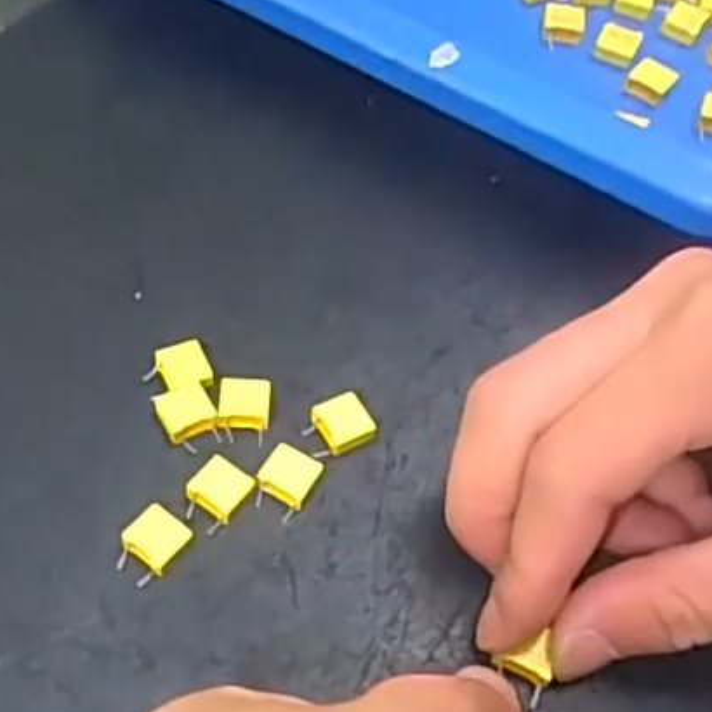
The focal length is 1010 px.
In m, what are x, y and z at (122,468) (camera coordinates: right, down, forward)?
(-0.061, 0.029, 0.256)

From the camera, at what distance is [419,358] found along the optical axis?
0.283 metres

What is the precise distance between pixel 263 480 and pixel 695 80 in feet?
0.672

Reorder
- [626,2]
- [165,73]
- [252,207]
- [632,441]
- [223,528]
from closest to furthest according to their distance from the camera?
1. [632,441]
2. [223,528]
3. [252,207]
4. [165,73]
5. [626,2]

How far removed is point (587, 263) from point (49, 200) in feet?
0.528

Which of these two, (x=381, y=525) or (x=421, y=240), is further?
(x=421, y=240)

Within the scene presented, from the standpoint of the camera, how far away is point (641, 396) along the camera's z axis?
211 millimetres

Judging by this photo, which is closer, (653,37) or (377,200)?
(377,200)

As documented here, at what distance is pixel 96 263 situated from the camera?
0.953 feet

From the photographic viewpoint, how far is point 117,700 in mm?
219

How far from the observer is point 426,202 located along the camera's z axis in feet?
1.042

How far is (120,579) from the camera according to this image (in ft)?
0.776

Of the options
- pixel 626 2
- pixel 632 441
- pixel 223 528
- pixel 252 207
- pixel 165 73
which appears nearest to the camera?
pixel 632 441

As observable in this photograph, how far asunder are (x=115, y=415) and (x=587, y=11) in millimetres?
219

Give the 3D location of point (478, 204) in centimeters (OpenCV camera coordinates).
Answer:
(3.7, -4.6, 31.9)

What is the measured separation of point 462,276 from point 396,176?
44 mm

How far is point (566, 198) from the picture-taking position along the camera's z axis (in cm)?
32.4

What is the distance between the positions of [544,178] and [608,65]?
0.055m

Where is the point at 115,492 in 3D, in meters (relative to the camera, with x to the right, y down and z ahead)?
(-0.061, 0.035, 0.251)

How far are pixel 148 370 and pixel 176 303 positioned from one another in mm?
24

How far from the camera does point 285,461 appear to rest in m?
0.254

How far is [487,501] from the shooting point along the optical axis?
228 mm

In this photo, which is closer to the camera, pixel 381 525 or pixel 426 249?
pixel 381 525
